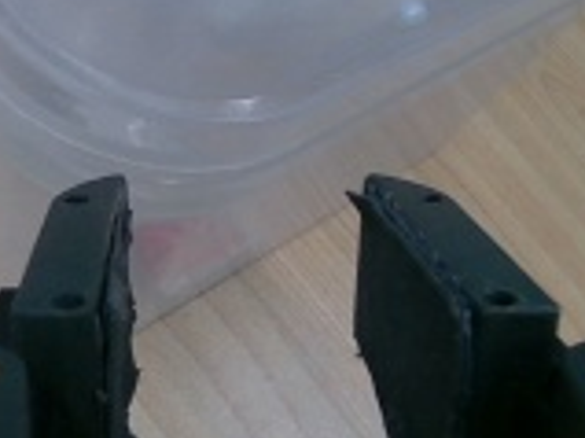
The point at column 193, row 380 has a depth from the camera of 0.21 m.
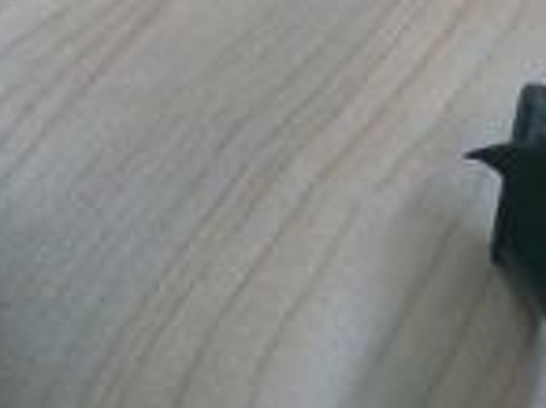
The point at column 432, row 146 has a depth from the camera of 0.11 m.
